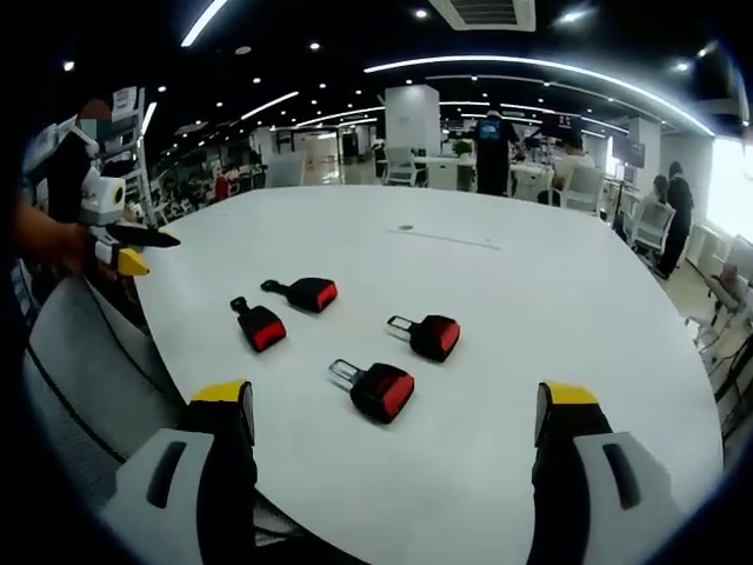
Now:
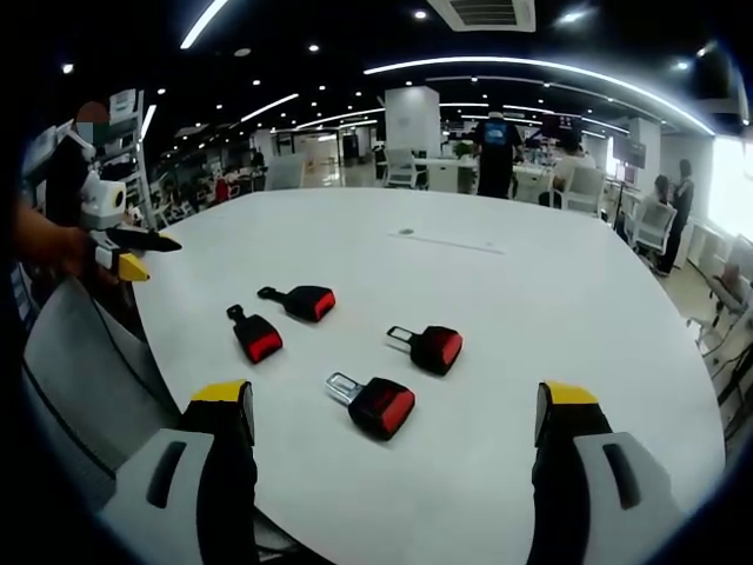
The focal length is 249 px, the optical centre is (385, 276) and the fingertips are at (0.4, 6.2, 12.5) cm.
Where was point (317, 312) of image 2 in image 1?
[319, 303]
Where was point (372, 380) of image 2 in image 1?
[373, 366]
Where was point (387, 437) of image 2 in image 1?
[388, 420]
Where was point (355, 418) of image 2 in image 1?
[357, 402]
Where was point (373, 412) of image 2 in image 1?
[375, 396]
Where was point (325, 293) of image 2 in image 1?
[327, 285]
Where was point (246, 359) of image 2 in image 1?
[250, 348]
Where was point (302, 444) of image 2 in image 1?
[305, 429]
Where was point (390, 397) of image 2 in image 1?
[390, 381]
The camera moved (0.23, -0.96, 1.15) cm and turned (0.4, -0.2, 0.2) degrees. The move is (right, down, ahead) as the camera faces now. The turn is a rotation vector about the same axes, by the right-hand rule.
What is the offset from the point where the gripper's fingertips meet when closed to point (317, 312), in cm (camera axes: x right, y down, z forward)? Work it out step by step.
Match in image 1: (319, 303)
Lens distortion: small
With the camera's turn undone = (319, 303) rotated by (-0.4, 0.2, -0.2) degrees = (320, 305)
Shift in y = 305 - 312 = -7 px, too small to triangulate
Estimated depth ≈ 34.8 cm
Right of the camera ≈ -9.8 cm
Down from the camera ≈ 5.2 cm
Offset = (right, down, depth) - fingertips = (-9.8, 5.2, 34.8) - (0.4, 6.2, 12.5) = (-10.2, -1.0, 22.3) cm
Would closing now pinch that exact spot? no
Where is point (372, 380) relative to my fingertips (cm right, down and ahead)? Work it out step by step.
Match in image 1: (373, 366)
Lens distortion: too large to triangulate
Estimated depth ≈ 23.0 cm
Right of the camera ≈ -1.3 cm
Down from the camera ≈ 10.2 cm
Offset = (right, down, depth) - fingertips = (-1.3, 10.2, 23.0) - (0.4, 6.2, 12.5) = (-1.7, 4.0, 10.5) cm
Would closing now pinch that exact spot? no
